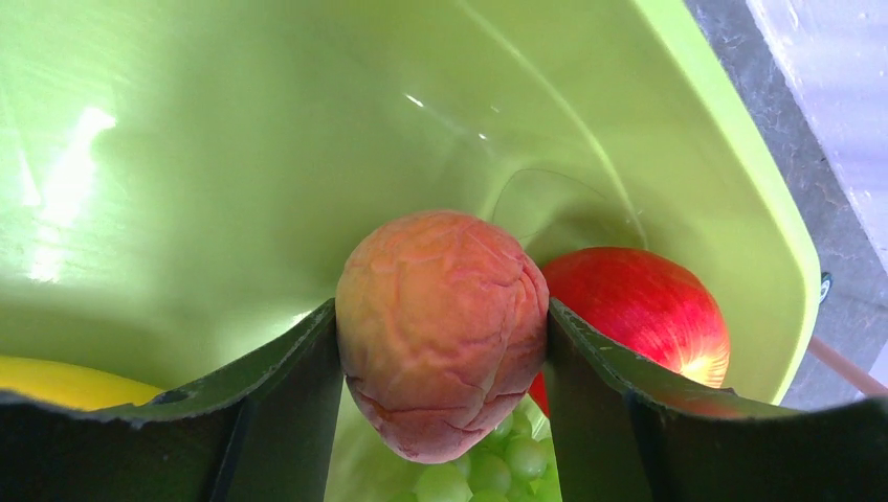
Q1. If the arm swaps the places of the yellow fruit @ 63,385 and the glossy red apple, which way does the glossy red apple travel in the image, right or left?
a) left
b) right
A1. a

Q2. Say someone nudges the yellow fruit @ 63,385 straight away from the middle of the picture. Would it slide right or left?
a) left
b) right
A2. a

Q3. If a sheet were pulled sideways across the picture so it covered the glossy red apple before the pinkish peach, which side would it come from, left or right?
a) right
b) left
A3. a

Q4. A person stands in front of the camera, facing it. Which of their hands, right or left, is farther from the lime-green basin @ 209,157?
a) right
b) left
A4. b

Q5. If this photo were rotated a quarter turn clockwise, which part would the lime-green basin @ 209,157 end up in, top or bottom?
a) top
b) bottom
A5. a

